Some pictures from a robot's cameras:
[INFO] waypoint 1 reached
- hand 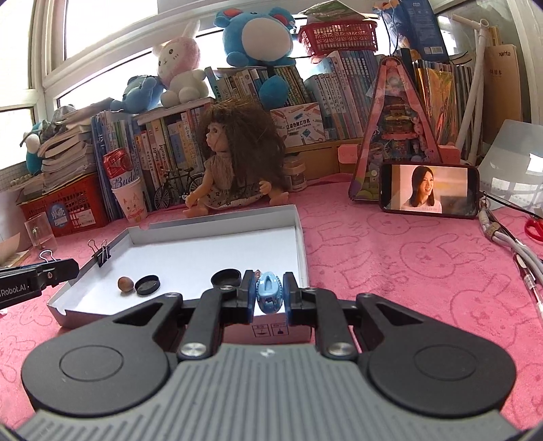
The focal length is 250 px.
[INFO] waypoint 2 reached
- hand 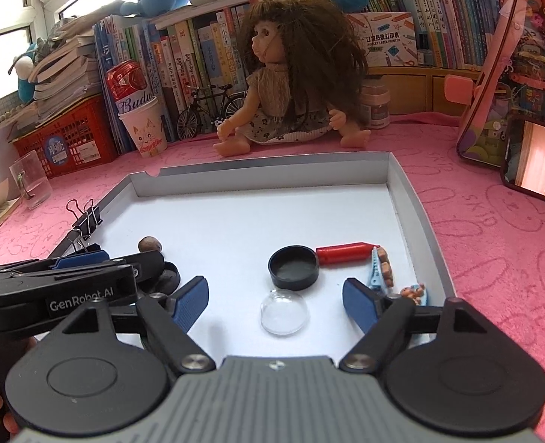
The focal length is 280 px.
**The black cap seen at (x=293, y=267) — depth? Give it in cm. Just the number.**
18.8

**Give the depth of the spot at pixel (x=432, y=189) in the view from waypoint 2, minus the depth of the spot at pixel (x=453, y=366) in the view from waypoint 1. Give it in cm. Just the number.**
20.5

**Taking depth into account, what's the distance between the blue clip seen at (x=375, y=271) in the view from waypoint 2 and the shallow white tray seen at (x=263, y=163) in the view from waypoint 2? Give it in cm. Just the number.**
16.3

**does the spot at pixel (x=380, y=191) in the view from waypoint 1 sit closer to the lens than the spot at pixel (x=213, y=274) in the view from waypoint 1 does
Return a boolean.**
False

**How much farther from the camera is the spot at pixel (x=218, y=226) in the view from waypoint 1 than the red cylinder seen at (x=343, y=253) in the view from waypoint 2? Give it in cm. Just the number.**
20.9

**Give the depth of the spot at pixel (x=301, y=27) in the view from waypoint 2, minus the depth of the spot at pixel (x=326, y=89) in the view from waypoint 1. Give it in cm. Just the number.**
-26.1

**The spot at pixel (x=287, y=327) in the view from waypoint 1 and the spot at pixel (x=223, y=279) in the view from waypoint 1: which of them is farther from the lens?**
spot at pixel (x=223, y=279) in the view from waypoint 1

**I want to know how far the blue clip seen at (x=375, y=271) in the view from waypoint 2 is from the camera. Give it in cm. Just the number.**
16.4

